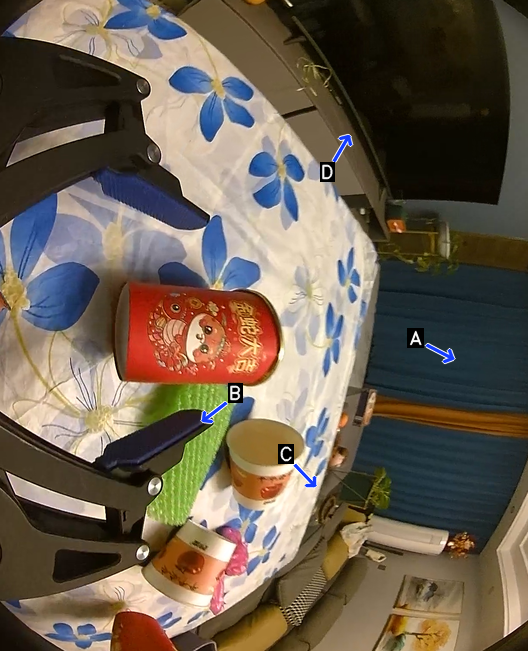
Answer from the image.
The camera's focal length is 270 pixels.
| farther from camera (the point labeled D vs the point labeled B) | the point labeled D |
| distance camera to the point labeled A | 246.7 centimetres |
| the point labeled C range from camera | 46.1 centimetres |
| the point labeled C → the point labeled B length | 47.7 centimetres |
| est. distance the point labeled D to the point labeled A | 265.1 centimetres |
